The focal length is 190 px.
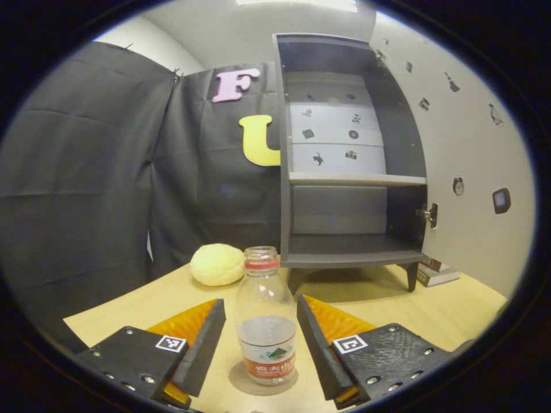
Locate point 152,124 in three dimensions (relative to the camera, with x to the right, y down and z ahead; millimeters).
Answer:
(-725, -569, 821)

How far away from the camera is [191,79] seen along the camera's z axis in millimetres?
892

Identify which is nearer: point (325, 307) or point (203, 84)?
point (325, 307)

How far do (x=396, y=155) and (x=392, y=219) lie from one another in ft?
0.847

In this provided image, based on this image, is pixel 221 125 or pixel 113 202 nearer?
pixel 113 202

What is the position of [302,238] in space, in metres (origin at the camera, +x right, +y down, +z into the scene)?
(0.091, 0.120, 0.590)

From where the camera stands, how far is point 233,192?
2.842ft

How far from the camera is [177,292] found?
0.426m

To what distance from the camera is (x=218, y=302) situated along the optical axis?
130mm

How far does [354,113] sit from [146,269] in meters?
1.346

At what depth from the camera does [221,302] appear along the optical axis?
0.133m

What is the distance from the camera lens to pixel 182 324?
0.288ft

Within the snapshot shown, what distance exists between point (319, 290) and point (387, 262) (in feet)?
0.688

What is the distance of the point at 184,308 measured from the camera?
349 mm

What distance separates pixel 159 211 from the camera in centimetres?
88.9

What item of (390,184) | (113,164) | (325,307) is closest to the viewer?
(325,307)

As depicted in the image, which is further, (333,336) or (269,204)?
(269,204)

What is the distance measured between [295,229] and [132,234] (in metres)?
0.804

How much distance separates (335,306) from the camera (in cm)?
37.3

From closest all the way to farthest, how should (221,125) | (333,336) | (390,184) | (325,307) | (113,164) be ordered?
(333,336) → (325,307) → (390,184) → (113,164) → (221,125)

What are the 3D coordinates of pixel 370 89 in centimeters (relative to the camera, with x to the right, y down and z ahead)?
(44.1, -59.4, 57.9)

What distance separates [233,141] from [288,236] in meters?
0.690

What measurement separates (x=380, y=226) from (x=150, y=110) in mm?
1388
